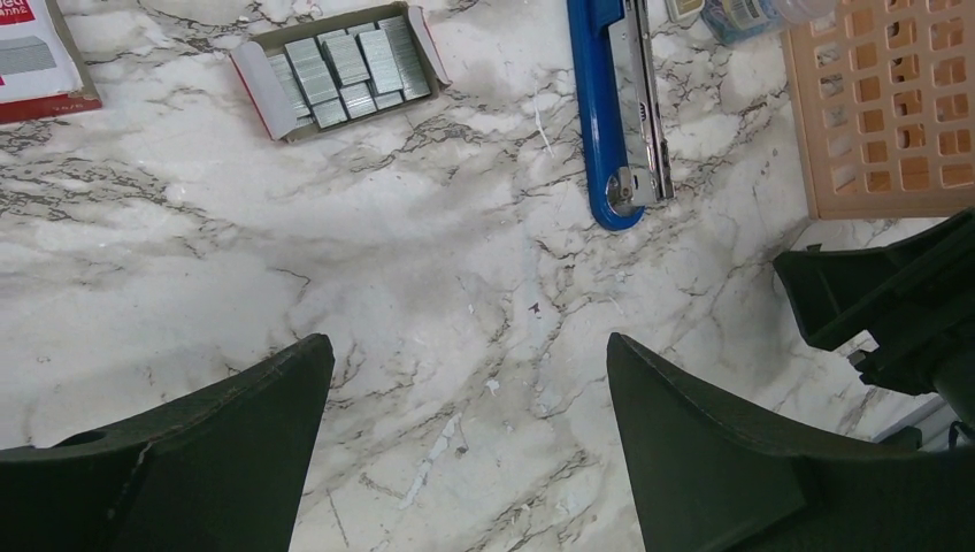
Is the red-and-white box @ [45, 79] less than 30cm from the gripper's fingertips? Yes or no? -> yes
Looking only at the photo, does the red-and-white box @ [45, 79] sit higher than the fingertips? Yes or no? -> yes
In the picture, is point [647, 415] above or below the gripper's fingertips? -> below
